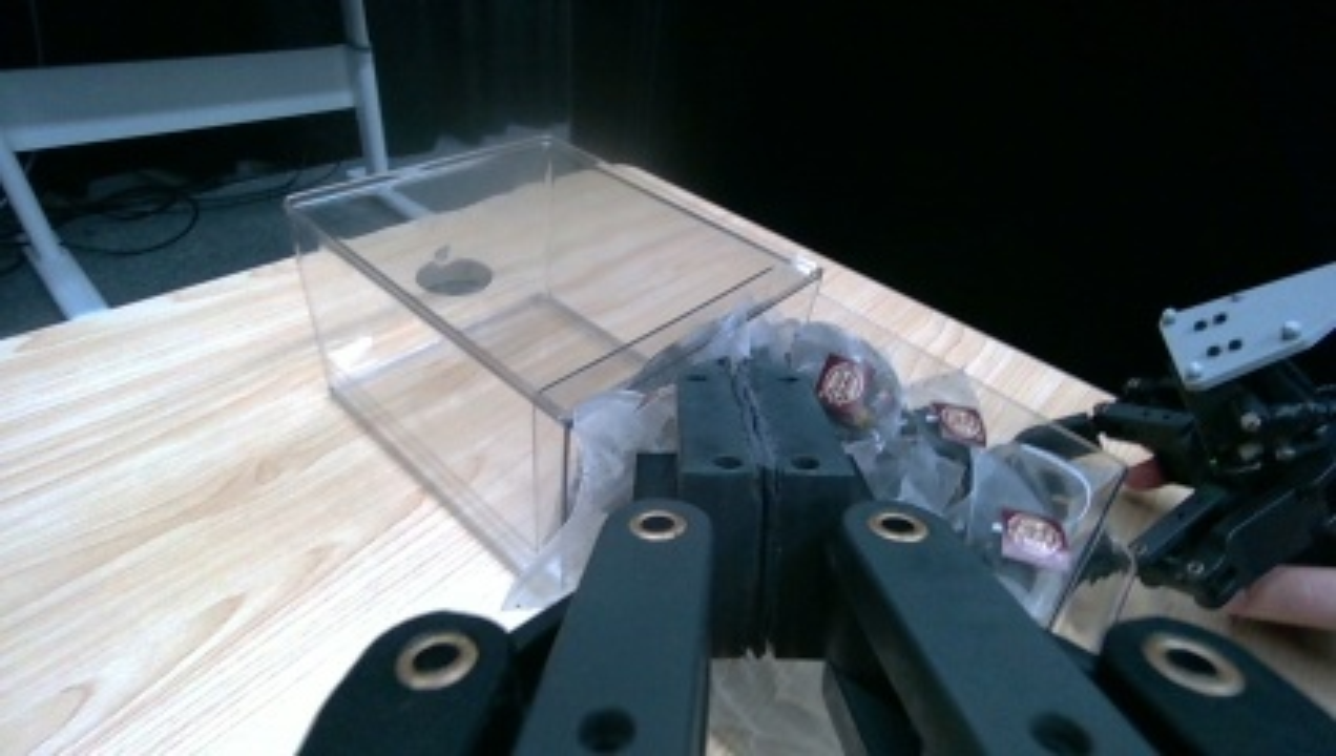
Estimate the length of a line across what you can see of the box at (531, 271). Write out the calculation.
Real size ≈ 18.5 cm
Edge pixels: (363, 422), (634, 181)
Size in pixels = √((634 - 363)² + (422 - 181)²) = 363 px
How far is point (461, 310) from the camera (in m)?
0.408
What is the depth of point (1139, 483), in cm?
36.9
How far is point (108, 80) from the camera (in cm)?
148.6
